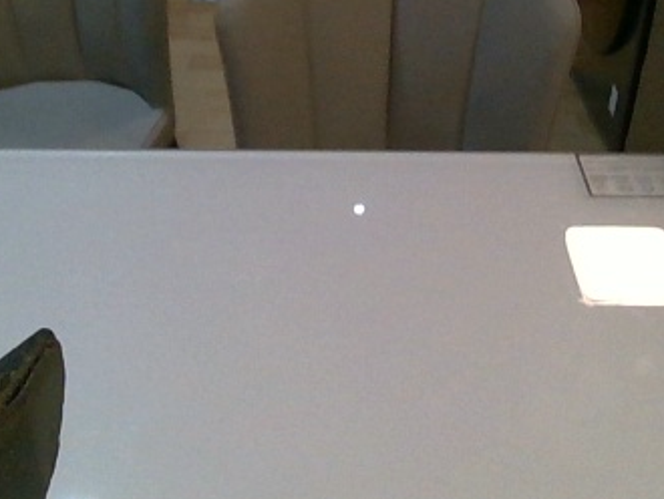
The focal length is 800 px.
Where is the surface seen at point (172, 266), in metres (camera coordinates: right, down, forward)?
(-0.137, 0.014, 0.687)

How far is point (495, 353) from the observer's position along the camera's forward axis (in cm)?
60.4

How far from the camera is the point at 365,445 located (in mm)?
536

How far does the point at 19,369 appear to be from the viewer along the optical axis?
9.0 cm

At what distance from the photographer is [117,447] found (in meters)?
0.53

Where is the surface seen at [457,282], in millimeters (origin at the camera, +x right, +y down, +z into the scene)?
(103, 27, 667)

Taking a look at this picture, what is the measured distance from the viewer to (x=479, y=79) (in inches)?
40.22

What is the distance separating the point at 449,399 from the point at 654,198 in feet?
1.11

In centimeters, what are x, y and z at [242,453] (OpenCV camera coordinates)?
(-5.8, 13.1, 52.9)

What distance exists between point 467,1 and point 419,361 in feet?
1.87

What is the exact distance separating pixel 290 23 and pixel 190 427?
597 mm

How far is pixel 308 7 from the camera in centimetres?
99.3

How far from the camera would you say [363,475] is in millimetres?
517

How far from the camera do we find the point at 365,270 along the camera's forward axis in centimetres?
68.3

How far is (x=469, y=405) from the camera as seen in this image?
0.56m

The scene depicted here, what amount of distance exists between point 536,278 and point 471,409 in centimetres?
15.8
